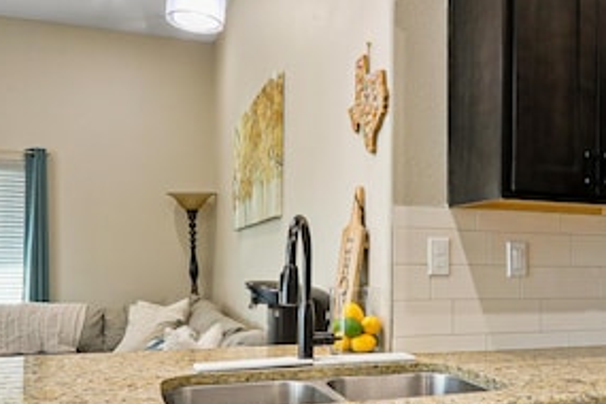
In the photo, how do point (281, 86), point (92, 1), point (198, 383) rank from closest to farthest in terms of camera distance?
point (198, 383), point (281, 86), point (92, 1)

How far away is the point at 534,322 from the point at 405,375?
1.99ft

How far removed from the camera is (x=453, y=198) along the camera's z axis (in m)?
2.06

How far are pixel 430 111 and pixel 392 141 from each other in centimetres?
17

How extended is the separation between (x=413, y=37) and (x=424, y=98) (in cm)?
20

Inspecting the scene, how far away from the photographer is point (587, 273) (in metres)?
2.24

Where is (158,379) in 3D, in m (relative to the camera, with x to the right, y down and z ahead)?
(-0.36, 0.45, 1.64)

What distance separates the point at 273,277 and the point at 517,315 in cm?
195

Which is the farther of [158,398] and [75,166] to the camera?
[75,166]

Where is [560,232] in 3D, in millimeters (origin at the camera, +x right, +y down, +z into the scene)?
(921, 110, 2212)

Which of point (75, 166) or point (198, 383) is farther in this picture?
point (75, 166)

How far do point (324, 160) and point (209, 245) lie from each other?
3693 millimetres

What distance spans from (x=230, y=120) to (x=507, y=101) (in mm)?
3913

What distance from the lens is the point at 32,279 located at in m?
5.82

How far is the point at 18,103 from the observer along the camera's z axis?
608cm

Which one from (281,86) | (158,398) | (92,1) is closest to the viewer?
(158,398)

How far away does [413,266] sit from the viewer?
6.75ft

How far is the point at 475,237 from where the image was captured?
6.96ft

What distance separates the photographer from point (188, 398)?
170 centimetres

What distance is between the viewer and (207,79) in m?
6.55

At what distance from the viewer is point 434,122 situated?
2.13 m

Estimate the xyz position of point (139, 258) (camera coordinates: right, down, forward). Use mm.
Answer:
(-1484, 541, 6178)

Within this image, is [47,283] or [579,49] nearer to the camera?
[579,49]
